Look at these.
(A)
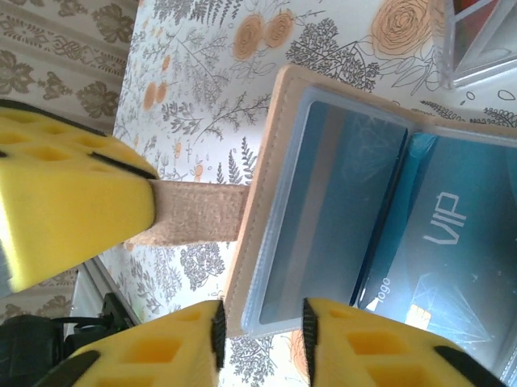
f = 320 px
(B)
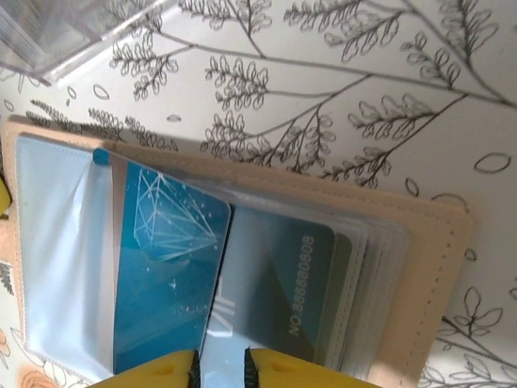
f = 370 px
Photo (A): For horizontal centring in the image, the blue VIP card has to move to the left.
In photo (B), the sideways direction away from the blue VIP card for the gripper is right.
